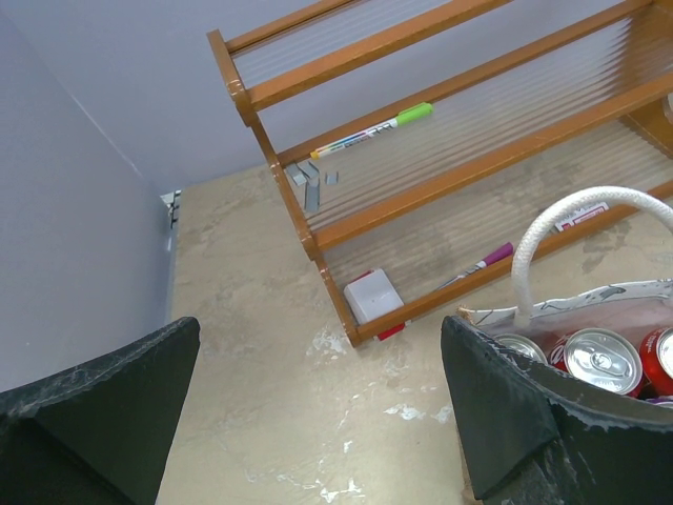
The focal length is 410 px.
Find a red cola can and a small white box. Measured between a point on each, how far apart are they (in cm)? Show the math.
Red cola can: pixel (594, 355), depth ≈ 31.8 cm
Small white box: pixel (372, 297), depth ≈ 49.9 cm
Difference across the image ≈ 16.3 cm
Depth difference = 49.9 − 31.8 = 18.1 cm
Straight-line distance = √(difference across the image² + depth difference²) = √(16.3² + 18.1²) = 24.4 cm
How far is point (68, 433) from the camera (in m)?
0.076
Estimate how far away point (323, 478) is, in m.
0.418
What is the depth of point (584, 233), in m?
0.482
